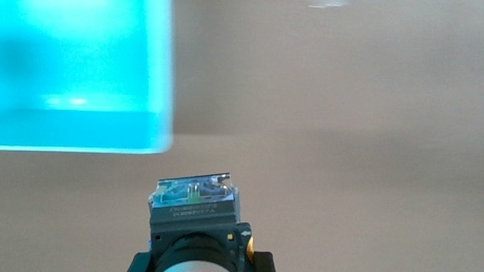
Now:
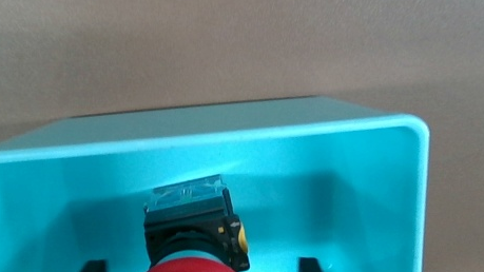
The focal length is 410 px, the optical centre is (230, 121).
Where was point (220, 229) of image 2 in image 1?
moved
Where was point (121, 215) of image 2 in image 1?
[22, 53]
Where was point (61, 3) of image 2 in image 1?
out of view
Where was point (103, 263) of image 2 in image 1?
on the gripper
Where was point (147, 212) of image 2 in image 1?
moved
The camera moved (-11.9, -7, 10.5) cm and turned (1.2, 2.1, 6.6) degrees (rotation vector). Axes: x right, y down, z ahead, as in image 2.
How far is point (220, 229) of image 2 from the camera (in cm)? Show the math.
Match in image 1: it moved, so can't triangulate
Depth by eye: about 14.6 cm
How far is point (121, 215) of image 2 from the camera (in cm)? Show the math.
Match in image 1: (22, 53)
Lens distortion: small
With the camera's turn undone = (22, 53) rotated by (-1.2, -2.1, -6.6) degrees = (-3, 86)
Disparity in y = 86 - 215 = -129 px
Pixels from centre = 86 - 121 = -35 px
Depth = (focal length * move down - pixels from centre * move ahead) / disparity = (410 * (-7) - (-35) * 10.5) / (-129) = (-2870 - (-367.5)) / (-129) = -2502.5 / (-129) = 19.4 cm
